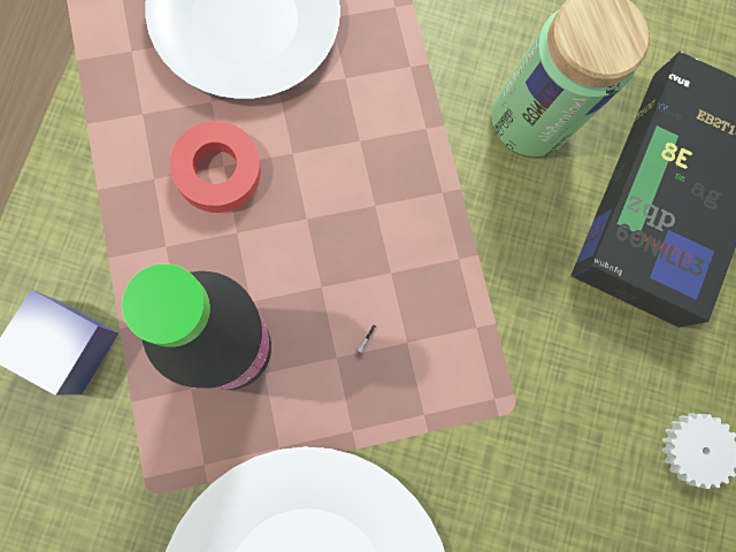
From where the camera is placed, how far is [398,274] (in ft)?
1.595

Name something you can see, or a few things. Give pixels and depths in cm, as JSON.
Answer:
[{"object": "gear", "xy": [702, 450], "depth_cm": 47.4}, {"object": "block", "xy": [53, 345], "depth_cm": 40.4}, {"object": "bottle", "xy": [197, 327], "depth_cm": 24.1}]

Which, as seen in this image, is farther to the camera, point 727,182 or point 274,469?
point 727,182

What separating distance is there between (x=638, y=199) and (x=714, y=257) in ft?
0.217

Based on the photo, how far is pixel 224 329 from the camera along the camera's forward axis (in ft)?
0.965

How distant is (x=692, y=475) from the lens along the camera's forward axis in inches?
18.49

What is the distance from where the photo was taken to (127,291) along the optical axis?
0.237 meters

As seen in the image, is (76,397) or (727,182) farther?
(727,182)

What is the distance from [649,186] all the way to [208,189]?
317 mm

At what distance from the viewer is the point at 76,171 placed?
476mm

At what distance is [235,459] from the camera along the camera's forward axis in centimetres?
45.0

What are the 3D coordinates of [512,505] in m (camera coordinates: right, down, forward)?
(0.102, 0.162, 0.465)

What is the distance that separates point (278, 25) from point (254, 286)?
0.208m

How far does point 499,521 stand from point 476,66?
34.6cm

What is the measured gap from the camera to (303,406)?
0.462m

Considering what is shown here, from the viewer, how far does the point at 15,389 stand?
0.444m

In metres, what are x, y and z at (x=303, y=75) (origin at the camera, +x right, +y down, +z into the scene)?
(-0.049, -0.152, 0.491)
